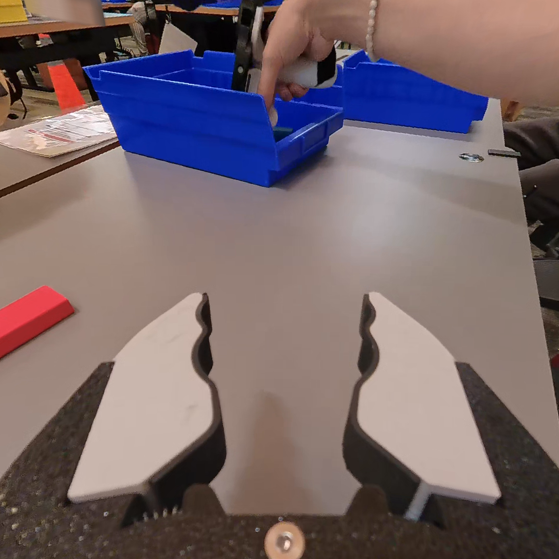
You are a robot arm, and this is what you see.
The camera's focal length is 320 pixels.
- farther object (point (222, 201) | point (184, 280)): point (222, 201)
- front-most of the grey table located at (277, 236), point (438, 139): grey table located at (277, 236)
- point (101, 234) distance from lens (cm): 35
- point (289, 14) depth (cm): 37
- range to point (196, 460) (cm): 6
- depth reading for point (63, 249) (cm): 33
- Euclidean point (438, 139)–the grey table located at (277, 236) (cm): 41
